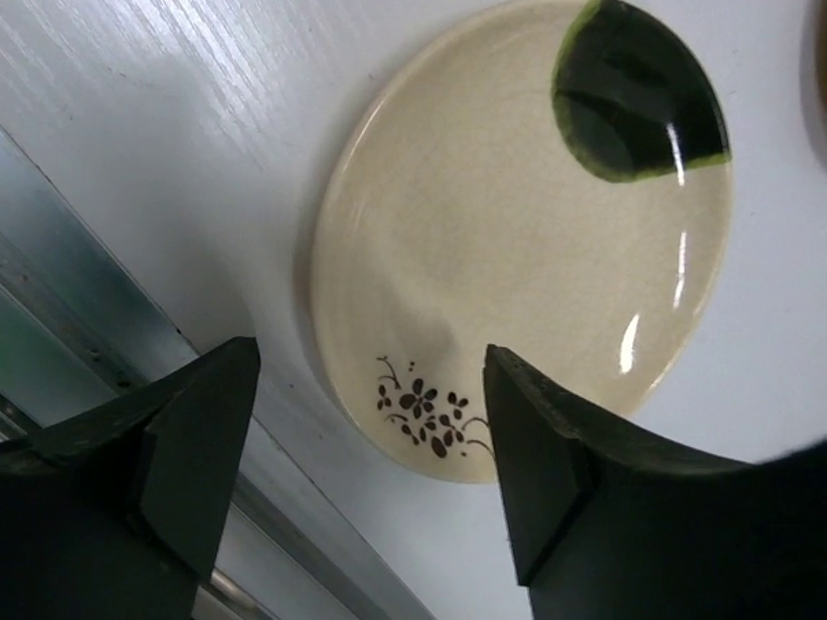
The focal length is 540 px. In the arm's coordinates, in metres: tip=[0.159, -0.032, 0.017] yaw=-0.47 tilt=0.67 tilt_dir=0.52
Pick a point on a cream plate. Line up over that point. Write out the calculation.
Cream plate: pixel (527, 200)
Spot straight below the gripper: (353, 342)
Gap right in the picture ≈ 0.061 m
Gap up in the picture ≈ 0.038 m
Picture right, in the arm's axes = (cos(yaw), sin(yaw)) = (cos(-0.47), sin(-0.47)) = (0.892, -0.453)
Picture up, in the arm's axes = (-sin(yaw), cos(yaw)) = (0.453, 0.892)
Move = gap right × picture right + gap up × picture up = 0.061 × (0.892, -0.453) + 0.038 × (0.453, 0.892) = (0.072, 0.006) m
New position = tip + move = (0.159, -0.032) + (0.072, 0.006) = (0.231, -0.026) m
Distance to move = √(0.072² + 0.006²) = 0.072 m
Lined up already (within 0.02 m)? 0.072 ≥ 0.02, so no
